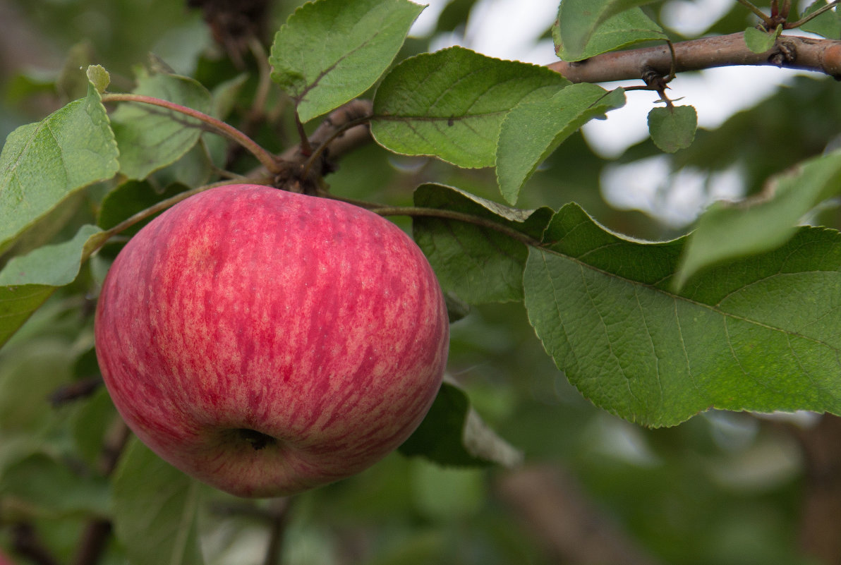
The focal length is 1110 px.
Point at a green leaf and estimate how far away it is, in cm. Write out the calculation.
Location: (455, 104)
Edges: (371, 123), (564, 79)
Size in the image = sqrt((564 - 371)**2 + (123 - 79)**2) = 198 px
Actual size ~ 4.4 cm
Distance = focal length * actual size / size in the image = 1110 * 4.4 / 198 = 24.7 cm
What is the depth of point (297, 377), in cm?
21.5
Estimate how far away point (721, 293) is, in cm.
23.4
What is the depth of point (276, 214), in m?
0.224
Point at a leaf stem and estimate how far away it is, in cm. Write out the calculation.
Location: (207, 122)
Edges: (106, 93), (279, 167)
Size in the image = sqrt((279 - 106)**2 + (167 - 93)**2) = 188 px
Actual size ~ 4.3 cm
Distance = focal length * actual size / size in the image = 1110 * 4.3 / 188 = 25.4 cm
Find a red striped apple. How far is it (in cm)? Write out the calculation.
Location: (271, 338)
Edges: (95, 329), (446, 349)
Size in the image = sqrt((446 - 95)**2 + (349 - 329)**2) = 352 px
Actual size ~ 7.0 cm
Distance = focal length * actual size / size in the image = 1110 * 7.0 / 352 = 22.1 cm
